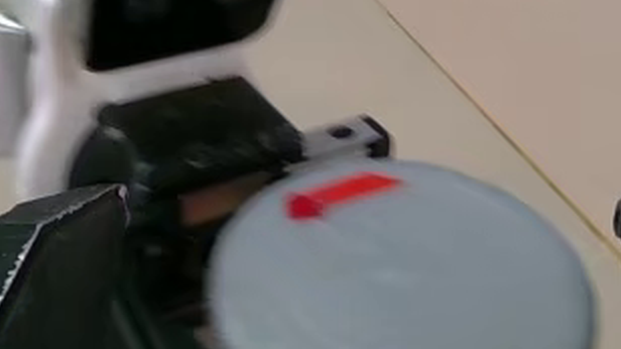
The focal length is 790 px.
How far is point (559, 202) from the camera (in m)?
0.431
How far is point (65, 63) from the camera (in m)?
0.161
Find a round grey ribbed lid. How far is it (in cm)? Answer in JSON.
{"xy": [406, 329], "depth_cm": 8.4}
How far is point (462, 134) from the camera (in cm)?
48.0
